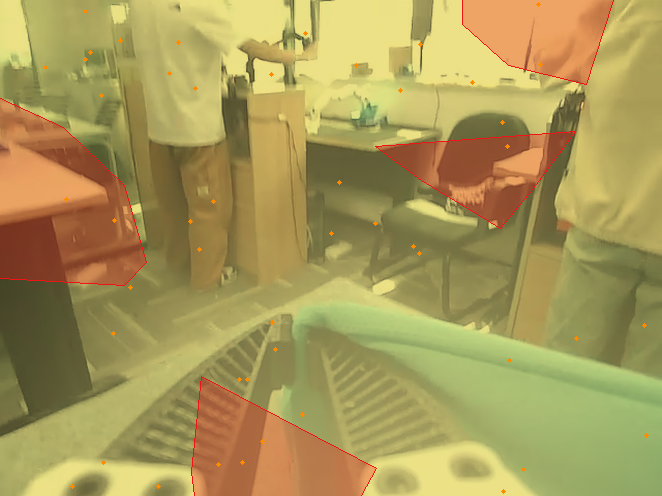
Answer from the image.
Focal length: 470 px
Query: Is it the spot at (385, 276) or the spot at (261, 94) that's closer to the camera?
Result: spot at (261, 94)
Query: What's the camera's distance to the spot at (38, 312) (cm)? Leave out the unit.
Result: 141
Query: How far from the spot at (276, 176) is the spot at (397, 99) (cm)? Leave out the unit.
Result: 87
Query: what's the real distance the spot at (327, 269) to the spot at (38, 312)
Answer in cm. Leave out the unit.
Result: 144
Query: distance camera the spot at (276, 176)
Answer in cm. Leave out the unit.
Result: 228
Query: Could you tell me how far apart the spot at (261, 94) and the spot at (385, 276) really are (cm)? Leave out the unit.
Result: 108
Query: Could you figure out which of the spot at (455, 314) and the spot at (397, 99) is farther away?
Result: spot at (397, 99)
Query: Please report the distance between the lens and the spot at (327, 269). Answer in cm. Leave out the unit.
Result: 255
